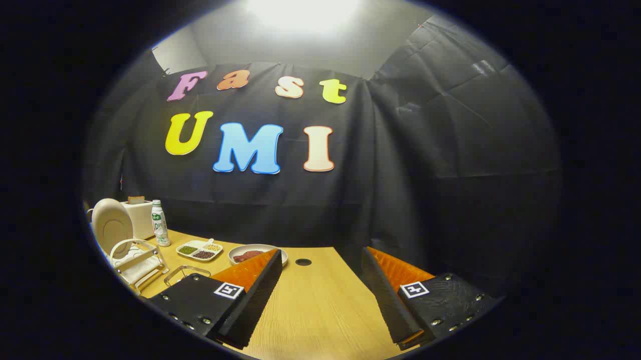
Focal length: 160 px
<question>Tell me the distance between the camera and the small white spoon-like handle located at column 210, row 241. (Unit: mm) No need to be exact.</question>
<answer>Approximately 476 mm.</answer>
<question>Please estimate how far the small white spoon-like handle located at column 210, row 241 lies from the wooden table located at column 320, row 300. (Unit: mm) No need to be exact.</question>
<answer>481 mm or so.</answer>
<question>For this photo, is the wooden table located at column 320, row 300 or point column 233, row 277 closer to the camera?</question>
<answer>Point column 233, row 277 is the nearer one.</answer>
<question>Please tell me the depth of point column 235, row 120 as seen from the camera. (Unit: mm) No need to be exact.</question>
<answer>The depth is 745 mm.</answer>
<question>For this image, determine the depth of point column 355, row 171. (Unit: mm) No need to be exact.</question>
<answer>I'd estimate 916 mm.</answer>
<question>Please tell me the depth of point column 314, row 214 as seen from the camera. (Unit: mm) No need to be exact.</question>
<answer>It's 813 mm away.</answer>
